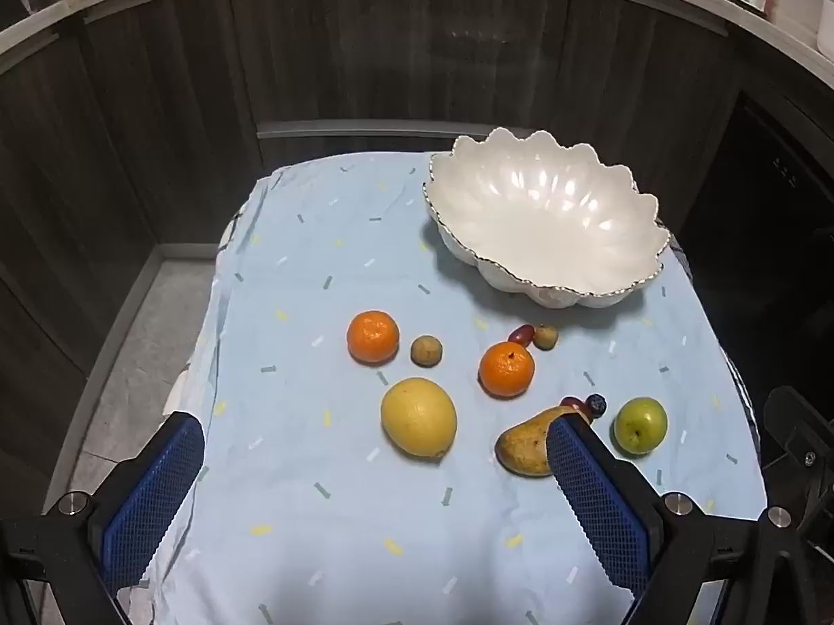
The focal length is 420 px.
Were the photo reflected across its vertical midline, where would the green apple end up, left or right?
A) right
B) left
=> B)
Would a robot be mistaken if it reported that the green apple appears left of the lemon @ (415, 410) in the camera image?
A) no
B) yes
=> B)
